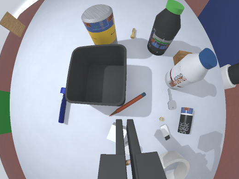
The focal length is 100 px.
Q: gripper pushed 190 millimeters where it points... still short of the key? Reply YES or NO.
A: NO.
Q: What's the camera depth reading for the block at pixel [113, 132]? I need it in millimetres.
A: 197
Q: What distance is the bin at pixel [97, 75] from the camera at? I need it in millimetres.
A: 240
Q: How far away is the pencil from the hand's fingertips? I need it in millimetres.
A: 108
